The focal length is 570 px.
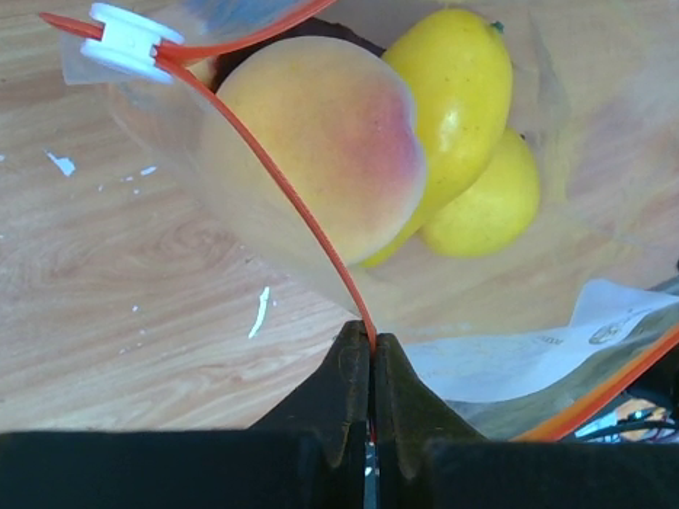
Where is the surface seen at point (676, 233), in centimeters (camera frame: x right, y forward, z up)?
(30.5, 49.3, 1.9)

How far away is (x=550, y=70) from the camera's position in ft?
1.38

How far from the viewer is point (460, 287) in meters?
0.41

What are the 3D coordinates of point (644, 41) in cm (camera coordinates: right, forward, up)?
(24.6, 44.6, 17.2)

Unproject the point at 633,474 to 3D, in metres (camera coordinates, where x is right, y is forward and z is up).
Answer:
(0.017, 0.032, -0.013)

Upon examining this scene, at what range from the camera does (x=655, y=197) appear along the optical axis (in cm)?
47.8

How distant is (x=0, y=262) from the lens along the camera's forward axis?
0.997 ft

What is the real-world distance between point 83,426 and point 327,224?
0.781 feet

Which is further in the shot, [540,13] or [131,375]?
[540,13]

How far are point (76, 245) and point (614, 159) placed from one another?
0.40 metres

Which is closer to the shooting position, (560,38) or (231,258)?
(231,258)

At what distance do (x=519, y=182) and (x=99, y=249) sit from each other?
9.12 inches

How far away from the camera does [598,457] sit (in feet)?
0.11

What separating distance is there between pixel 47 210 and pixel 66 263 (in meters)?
0.03

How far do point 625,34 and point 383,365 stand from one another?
438 millimetres

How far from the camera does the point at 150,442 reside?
0.114ft

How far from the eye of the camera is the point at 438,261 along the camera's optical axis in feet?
1.32

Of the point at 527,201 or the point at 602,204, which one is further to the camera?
the point at 602,204

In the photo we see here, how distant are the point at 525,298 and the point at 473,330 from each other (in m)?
0.05

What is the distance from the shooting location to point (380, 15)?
0.36 metres

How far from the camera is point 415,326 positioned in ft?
1.33

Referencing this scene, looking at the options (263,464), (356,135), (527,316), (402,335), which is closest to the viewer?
(263,464)

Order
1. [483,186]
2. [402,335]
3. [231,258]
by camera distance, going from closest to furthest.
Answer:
[483,186] < [231,258] < [402,335]
